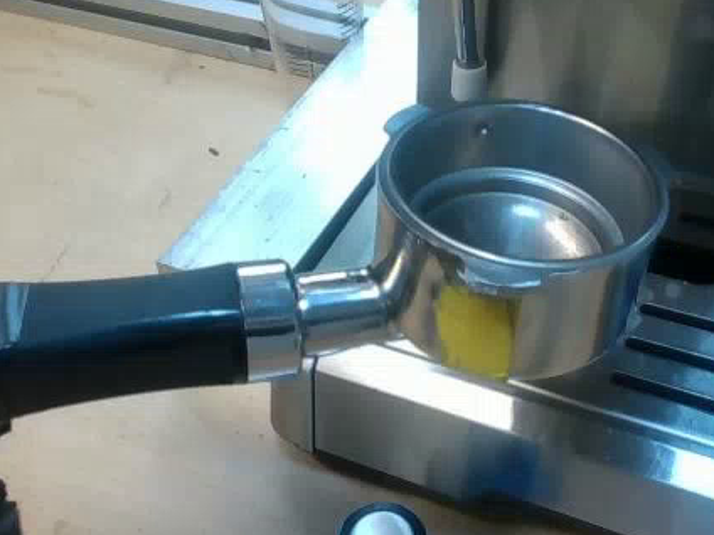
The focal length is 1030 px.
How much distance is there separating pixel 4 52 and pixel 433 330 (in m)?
0.46

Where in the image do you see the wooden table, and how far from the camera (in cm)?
[74, 162], 51.8 cm

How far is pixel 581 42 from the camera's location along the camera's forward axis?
362mm

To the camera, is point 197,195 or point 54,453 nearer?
point 54,453

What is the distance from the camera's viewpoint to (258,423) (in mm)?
389

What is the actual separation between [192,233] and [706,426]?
19.9 cm

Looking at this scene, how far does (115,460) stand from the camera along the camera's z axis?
384mm

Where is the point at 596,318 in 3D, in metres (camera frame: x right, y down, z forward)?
(0.048, 0.010, 0.205)

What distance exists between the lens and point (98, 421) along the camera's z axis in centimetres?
39.8

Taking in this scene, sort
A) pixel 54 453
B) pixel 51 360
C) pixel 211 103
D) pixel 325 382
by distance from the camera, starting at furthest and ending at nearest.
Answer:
pixel 211 103 → pixel 54 453 → pixel 325 382 → pixel 51 360

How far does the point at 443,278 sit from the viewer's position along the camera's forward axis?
199 millimetres

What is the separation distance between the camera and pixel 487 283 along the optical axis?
195 millimetres

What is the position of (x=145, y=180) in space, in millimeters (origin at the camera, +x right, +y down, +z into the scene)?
(-102, -42, 502)

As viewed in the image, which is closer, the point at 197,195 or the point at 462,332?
the point at 462,332

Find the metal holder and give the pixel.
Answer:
(522, 254)

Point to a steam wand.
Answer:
(462,10)

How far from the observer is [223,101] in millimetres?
542

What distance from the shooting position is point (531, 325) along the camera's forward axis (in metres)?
0.20

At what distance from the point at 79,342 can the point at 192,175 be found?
304 mm

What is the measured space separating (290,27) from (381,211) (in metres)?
0.28
